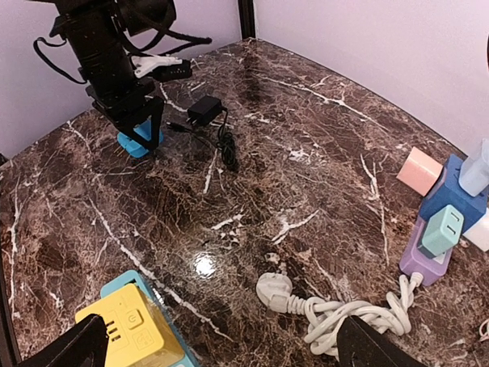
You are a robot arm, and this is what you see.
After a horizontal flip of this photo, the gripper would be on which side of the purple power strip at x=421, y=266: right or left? right
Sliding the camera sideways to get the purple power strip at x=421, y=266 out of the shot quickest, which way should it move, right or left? left
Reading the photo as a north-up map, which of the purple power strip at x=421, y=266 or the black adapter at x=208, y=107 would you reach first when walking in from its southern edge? the purple power strip
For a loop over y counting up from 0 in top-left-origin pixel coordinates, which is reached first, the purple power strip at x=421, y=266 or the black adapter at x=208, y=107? the black adapter
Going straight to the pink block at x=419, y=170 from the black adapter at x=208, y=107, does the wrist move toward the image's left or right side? right
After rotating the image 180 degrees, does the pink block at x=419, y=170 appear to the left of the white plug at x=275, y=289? yes
